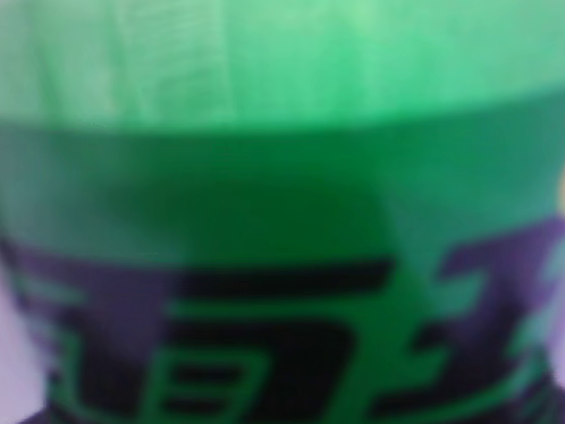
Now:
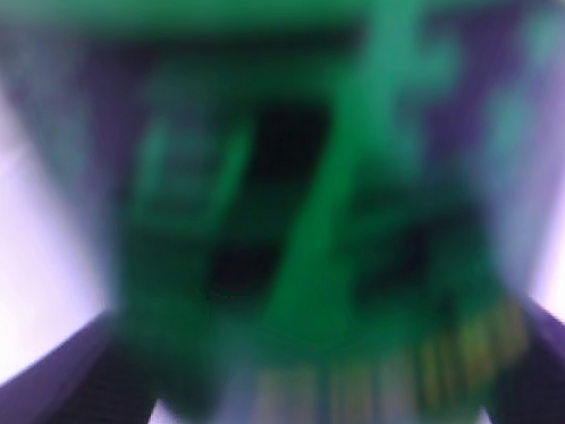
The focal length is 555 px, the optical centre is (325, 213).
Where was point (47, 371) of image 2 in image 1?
on the gripper
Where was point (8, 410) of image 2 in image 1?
on the gripper
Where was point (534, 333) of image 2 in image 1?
on the gripper
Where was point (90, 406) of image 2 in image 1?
on the gripper
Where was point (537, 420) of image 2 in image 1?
on the gripper
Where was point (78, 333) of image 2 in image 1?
on the gripper
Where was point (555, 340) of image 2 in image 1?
on the gripper
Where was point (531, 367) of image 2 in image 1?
on the gripper
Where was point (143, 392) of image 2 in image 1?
on the gripper
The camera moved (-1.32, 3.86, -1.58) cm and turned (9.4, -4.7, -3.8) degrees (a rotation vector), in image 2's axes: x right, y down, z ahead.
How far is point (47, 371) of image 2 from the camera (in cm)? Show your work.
In image 1: it moves with the camera, so can't triangulate
Estimated depth ≈ 8.5 cm
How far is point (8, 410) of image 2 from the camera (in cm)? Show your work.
In image 1: it moves with the camera, so can't triangulate
Estimated depth ≈ 7.5 cm
